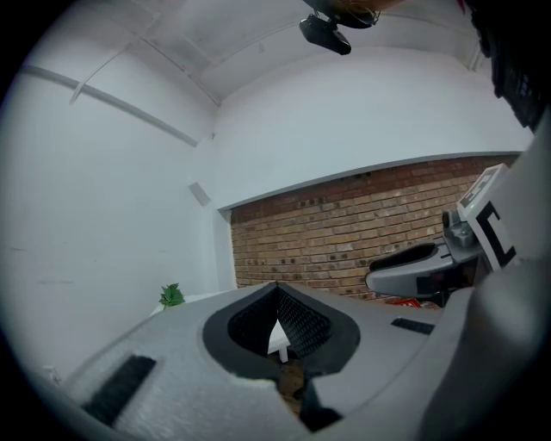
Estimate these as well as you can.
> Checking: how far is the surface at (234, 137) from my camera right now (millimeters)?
1192 mm.
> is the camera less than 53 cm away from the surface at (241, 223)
No.
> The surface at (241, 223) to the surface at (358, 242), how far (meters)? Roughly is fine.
0.98 m.
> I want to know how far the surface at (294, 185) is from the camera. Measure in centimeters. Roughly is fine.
87 cm.
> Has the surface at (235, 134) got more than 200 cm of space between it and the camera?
No.
